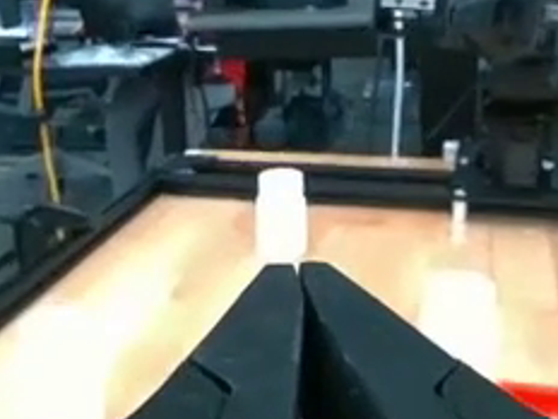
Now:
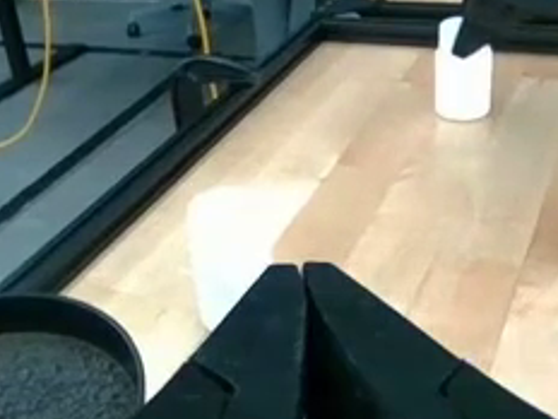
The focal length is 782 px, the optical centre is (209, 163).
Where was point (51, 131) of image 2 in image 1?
out of view
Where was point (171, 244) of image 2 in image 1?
[6, 373]
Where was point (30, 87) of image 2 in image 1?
out of view
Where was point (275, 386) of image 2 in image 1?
on the gripper
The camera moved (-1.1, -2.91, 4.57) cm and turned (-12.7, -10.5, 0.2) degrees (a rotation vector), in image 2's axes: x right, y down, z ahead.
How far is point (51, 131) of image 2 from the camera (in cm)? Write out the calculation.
Same point in image 1: out of view, so can't triangulate
Estimated depth ≈ 246.3 cm
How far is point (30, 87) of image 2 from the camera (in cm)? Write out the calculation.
Same point in image 1: out of view, so can't triangulate
Estimated depth ≈ 281.5 cm
